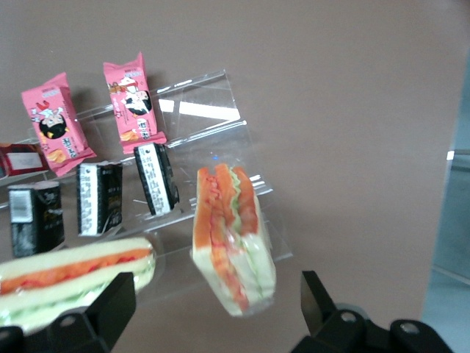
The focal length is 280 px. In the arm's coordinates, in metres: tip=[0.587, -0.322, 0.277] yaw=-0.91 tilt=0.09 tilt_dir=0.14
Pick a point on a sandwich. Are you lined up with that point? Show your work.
Sandwich: pixel (230, 254)
Spot straight below the gripper: (221, 255)
Error right in the picture ≈ 0.006 m
Error up in the picture ≈ 0.001 m
Picture right, in the arm's axes = (cos(yaw), sin(yaw)) = (cos(-0.91), sin(-0.91)) = (0.614, -0.790)
Picture up, in the arm's axes = (-sin(yaw), cos(yaw)) = (0.790, 0.614)
Move = error right × picture right + error up × picture up = 0.006 × (0.614, -0.790) + 0.001 × (0.790, 0.614) = (0.004, -0.004) m
Target = tip + move = (0.587, -0.322) + (0.004, -0.004) = (0.591, -0.326) m
Length of the move = √(0.004² + (-0.004)²) = 0.006 m
Lined up (within 0.02 m)? 0.006 < 0.02, so yes
